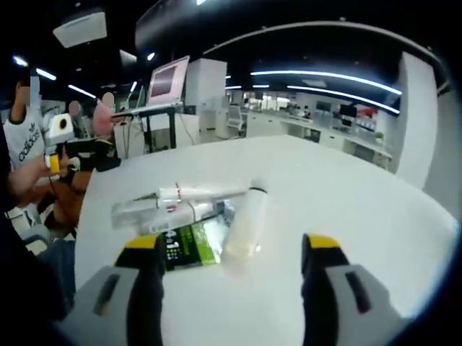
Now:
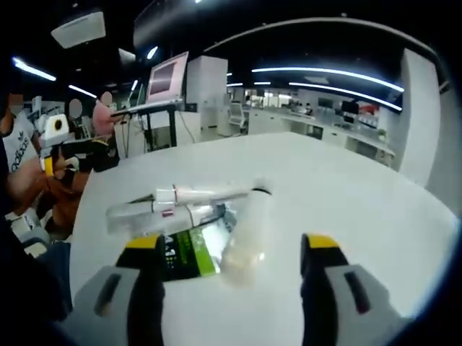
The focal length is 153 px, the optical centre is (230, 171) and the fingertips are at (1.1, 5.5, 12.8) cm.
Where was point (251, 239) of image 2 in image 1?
[248, 234]
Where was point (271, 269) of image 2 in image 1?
[267, 261]
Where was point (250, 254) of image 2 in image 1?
[248, 247]
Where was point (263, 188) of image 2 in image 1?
[260, 187]
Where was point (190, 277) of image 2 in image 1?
[192, 267]
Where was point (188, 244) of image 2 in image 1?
[190, 237]
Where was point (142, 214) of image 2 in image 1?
[148, 210]
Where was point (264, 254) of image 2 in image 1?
[261, 246]
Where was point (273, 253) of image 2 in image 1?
[269, 245]
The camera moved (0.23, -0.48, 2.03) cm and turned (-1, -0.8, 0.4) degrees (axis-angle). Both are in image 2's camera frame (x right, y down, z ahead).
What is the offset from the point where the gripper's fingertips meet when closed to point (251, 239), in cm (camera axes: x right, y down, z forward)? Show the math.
Same point in image 1: (248, 234)
Lens distortion: too large to triangulate
Depth by eye ≈ 16.2 cm
Right of the camera ≈ 2.4 cm
Down from the camera ≈ 7.8 cm
Offset = (right, down, depth) - fingertips = (2.4, 7.8, 16.2) - (1.1, 5.5, 12.8) = (1.3, 2.3, 3.4) cm
Between the fingers? no
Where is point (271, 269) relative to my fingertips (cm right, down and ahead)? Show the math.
Same point in image 1: (267, 261)
Lens distortion: too large to triangulate
Depth by eye ≈ 15.7 cm
Right of the camera ≈ 5.1 cm
Down from the camera ≈ 12.3 cm
Offset = (right, down, depth) - fingertips = (5.1, 12.3, 15.7) - (1.1, 5.5, 12.8) = (4.0, 6.8, 2.9) cm
Between the fingers? no
